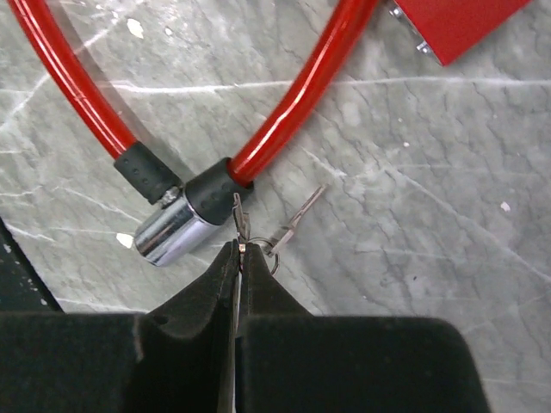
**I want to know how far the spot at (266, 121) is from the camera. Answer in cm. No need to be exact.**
I'd estimate 15 centimetres.

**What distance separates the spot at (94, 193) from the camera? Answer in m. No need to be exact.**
That's 0.19 metres.

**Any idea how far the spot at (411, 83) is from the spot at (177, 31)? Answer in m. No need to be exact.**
Approximately 0.10 metres.

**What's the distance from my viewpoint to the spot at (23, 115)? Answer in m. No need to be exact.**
Estimated at 0.18 metres.

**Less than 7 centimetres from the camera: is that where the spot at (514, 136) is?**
No

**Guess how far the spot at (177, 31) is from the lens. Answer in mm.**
About 154 millimetres.

